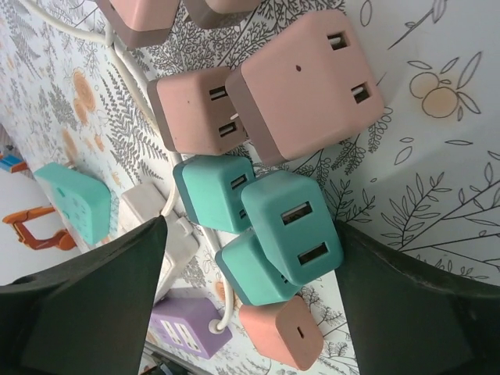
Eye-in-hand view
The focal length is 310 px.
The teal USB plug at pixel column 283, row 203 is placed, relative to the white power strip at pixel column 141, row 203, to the right in this shot.
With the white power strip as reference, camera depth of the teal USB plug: closer.
